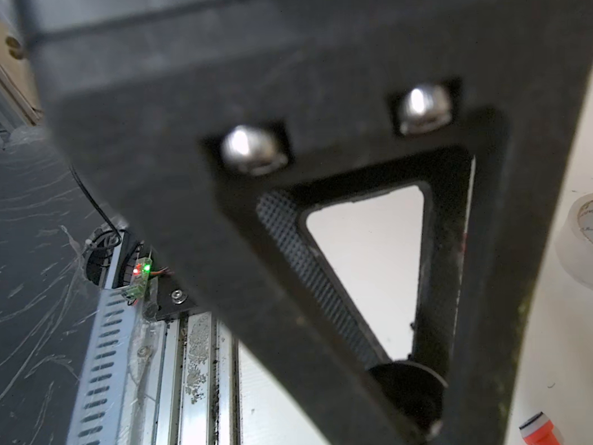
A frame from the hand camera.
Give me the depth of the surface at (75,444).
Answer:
Somewhere near 0.361 m.
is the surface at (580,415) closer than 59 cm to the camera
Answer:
yes
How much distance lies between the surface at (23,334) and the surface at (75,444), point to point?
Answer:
0.141 m
